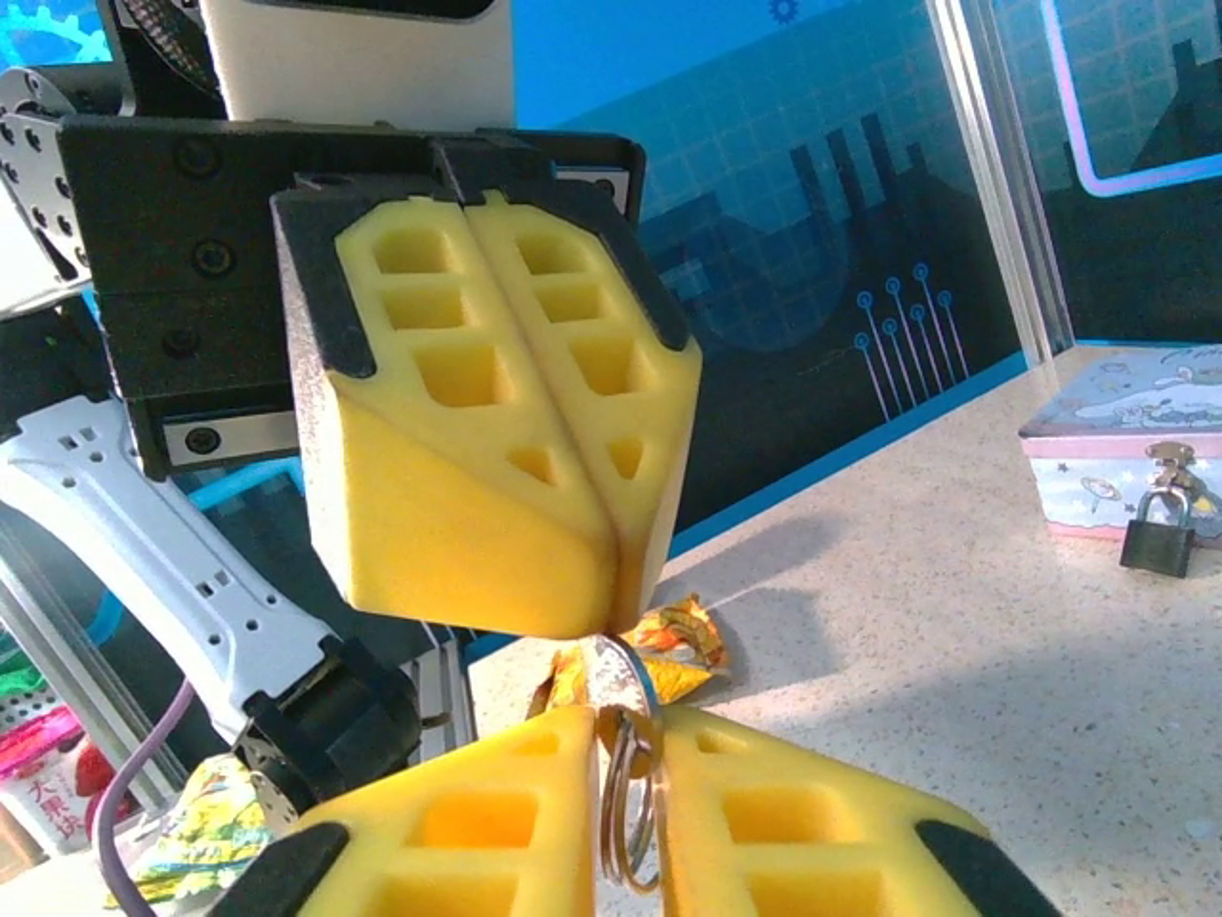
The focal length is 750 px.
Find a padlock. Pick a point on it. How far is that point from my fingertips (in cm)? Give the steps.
Where the fingertips would meet: pixel (624, 744), depth ≈ 9.3 cm
Padlock: pixel (1156, 545), depth ≈ 41.9 cm
Forward = object depth - fingertip depth = 41.9 - 9.3 = 32.6 cm
Right of the fingertips ≈ 30.6 cm
Down from the fingertips ≈ 1.0 cm
Straight-line distance = √(forward² + right² + down²) = √(32.6² + 30.6² + 1.0²) = 44.7 cm
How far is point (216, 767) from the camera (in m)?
0.590
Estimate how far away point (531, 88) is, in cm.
68.1
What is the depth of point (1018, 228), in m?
0.795
